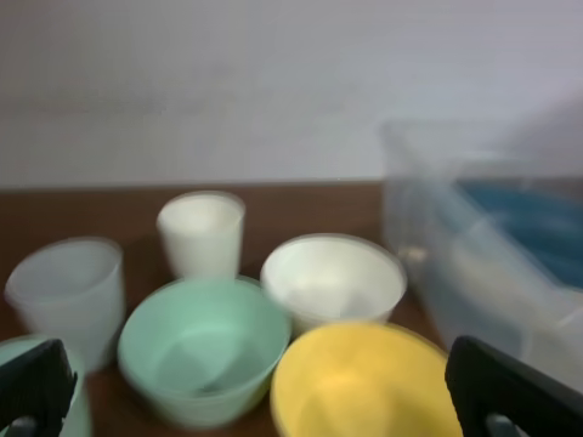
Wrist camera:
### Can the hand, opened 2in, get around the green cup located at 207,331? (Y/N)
N

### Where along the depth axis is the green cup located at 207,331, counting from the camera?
About 33.7cm

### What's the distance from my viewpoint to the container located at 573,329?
About 16.8cm

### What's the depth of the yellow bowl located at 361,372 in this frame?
About 29.3cm

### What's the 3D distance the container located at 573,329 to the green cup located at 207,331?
About 25.3cm

